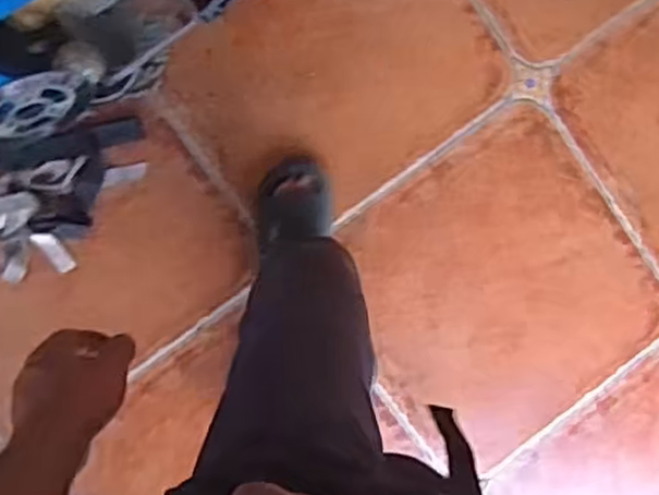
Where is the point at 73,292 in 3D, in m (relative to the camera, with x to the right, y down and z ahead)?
(-0.368, 0.063, 1.230)

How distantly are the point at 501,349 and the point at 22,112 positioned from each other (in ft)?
2.575

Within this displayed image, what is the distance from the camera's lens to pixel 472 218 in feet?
4.004

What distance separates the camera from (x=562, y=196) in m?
1.213

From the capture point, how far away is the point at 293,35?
3.816 ft

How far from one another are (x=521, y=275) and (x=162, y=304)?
55.8cm

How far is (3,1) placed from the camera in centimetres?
80.4

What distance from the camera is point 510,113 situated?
3.932 feet

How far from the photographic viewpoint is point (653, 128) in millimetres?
1204

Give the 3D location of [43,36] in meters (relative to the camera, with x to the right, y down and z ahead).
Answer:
(-0.387, -0.295, 1.137)

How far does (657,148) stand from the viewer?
3.967ft

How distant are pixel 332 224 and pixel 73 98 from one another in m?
0.402

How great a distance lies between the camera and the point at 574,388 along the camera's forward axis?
124.8cm

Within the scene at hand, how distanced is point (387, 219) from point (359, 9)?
1.064 ft

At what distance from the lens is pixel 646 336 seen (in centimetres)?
124.3

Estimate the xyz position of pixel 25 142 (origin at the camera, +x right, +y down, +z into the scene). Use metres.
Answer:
(-0.414, -0.150, 1.158)

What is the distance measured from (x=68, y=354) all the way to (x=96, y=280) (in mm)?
688
